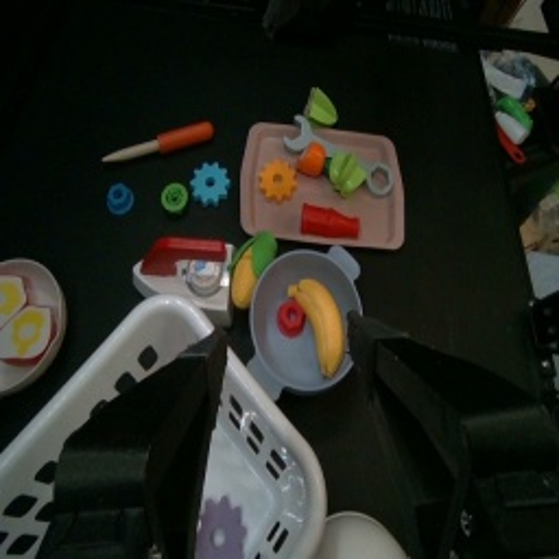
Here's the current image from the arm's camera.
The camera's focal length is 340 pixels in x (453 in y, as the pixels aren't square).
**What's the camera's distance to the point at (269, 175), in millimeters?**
About 481 millimeters from the camera.

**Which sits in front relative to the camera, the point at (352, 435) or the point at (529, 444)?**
The point at (529, 444) is closer to the camera.

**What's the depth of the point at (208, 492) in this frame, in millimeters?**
347 millimeters from the camera.

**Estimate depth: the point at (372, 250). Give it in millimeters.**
Maybe 455 millimeters.

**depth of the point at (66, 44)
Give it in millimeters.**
I'd estimate 553 millimeters.

